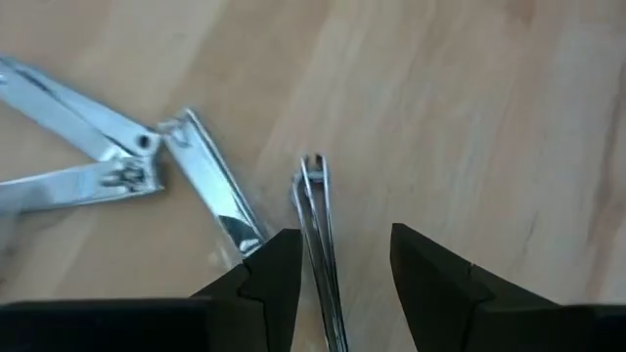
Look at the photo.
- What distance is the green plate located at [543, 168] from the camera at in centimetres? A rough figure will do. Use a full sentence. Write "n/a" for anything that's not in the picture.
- n/a
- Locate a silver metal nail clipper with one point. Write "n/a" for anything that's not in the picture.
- [211, 196]
